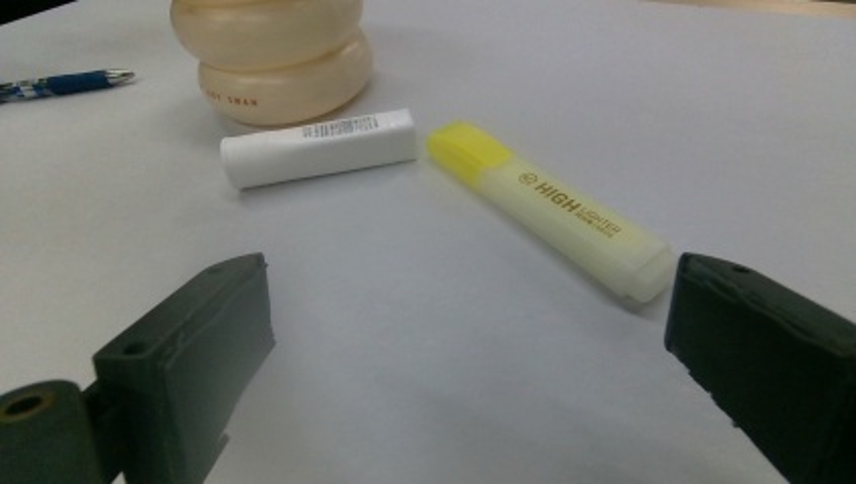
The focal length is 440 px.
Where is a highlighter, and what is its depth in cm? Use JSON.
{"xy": [614, 249], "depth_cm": 14.6}
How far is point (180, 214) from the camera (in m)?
0.20
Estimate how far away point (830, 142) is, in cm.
19.8
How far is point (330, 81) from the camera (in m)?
0.23
